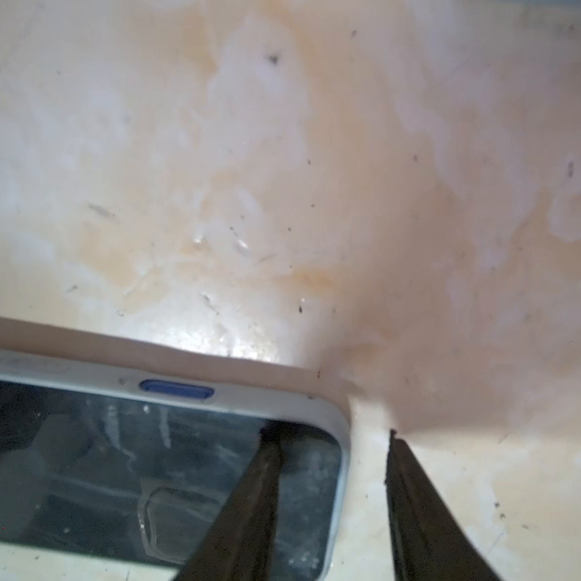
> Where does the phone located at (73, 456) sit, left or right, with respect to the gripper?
Left
